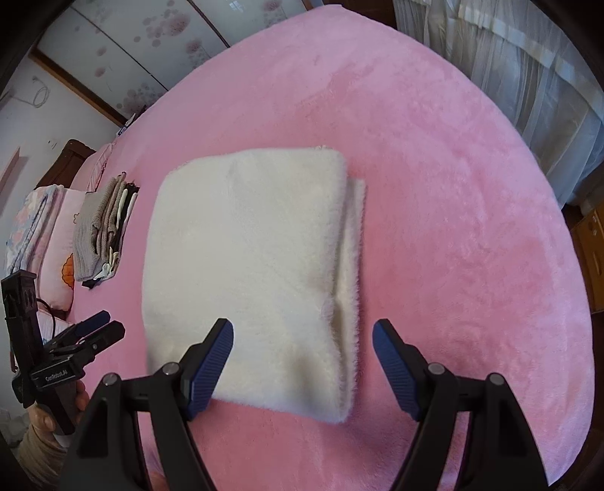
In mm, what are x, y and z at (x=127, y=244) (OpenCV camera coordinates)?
(-442, -40, 460)

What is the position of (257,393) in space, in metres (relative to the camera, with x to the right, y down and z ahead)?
(-0.039, 0.116, 0.175)

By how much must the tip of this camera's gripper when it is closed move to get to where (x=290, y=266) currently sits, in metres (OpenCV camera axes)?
(-0.011, -0.031, 0.068)

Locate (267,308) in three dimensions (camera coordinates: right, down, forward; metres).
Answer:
(-0.030, 0.040, 0.192)

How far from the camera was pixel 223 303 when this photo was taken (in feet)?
0.67

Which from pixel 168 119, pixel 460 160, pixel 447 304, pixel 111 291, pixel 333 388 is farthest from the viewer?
pixel 168 119

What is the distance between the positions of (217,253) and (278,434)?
200 millimetres

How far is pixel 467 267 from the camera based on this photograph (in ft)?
0.57

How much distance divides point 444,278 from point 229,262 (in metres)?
0.20

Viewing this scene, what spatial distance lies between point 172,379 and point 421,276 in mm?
201

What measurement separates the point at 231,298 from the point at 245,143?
284mm

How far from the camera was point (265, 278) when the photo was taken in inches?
7.92

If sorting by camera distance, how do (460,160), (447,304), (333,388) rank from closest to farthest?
(333,388), (447,304), (460,160)

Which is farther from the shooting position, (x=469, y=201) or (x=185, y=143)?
(x=185, y=143)

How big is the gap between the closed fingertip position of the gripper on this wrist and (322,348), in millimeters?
46

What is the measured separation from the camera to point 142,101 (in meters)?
1.41

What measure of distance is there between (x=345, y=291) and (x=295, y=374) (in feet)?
0.27

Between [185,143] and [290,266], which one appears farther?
[185,143]

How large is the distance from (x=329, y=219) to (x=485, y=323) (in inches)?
6.85

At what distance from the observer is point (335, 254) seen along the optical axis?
0.656ft

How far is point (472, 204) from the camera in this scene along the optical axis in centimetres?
18.5

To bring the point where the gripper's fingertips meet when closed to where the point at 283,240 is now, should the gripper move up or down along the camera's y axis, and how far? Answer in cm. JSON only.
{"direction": "up", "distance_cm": 5.5}

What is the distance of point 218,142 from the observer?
1.318ft

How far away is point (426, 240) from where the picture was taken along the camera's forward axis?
196mm

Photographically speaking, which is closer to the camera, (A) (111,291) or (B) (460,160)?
(B) (460,160)

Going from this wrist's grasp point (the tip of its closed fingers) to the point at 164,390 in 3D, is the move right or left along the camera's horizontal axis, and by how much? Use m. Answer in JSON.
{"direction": "left", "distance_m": 0.049}

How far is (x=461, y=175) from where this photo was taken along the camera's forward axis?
0.646ft
